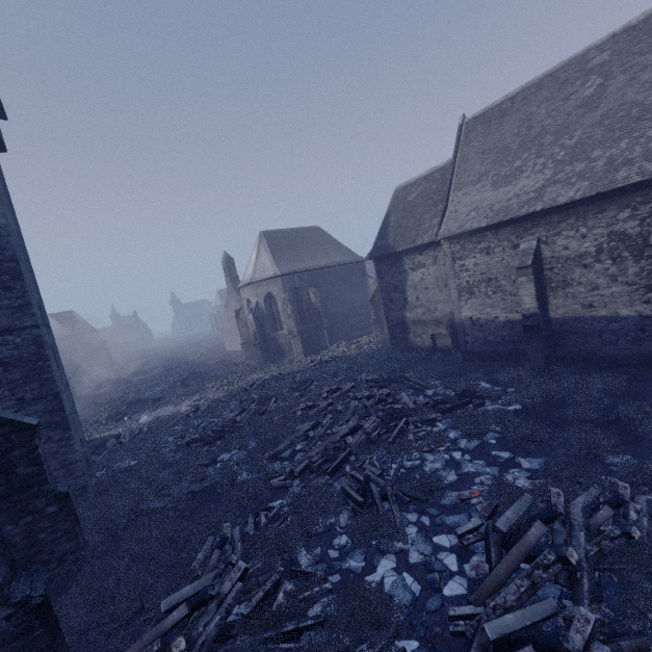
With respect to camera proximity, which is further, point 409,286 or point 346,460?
point 409,286

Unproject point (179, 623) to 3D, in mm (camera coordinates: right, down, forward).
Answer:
(-2727, 5537, 6252)

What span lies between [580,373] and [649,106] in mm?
9970

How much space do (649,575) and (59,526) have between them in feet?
39.6

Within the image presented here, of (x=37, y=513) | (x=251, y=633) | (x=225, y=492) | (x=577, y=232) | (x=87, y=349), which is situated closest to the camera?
(x=251, y=633)

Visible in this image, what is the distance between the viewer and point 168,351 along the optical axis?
6931cm

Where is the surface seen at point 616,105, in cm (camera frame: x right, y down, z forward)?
(1108, -842, 1260)

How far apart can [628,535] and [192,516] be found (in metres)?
10.2

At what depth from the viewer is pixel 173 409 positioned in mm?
22242

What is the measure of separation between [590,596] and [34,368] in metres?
15.3

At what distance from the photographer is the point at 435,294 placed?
20064 mm

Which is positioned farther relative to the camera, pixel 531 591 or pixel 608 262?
pixel 608 262

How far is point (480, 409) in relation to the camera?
38.3 ft

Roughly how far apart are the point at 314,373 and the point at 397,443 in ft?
37.3

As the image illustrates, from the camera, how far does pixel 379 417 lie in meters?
12.4

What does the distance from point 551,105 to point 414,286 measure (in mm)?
10700

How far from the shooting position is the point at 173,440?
16.1 metres

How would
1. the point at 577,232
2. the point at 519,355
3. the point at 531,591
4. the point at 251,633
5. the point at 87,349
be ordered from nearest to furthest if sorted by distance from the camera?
1. the point at 531,591
2. the point at 251,633
3. the point at 577,232
4. the point at 519,355
5. the point at 87,349

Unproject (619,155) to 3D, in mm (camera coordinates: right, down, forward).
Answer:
(10590, -6160, 11933)

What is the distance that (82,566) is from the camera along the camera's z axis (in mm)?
8581

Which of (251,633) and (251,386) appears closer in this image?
(251,633)

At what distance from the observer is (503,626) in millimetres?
4757

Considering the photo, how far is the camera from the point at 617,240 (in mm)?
12192
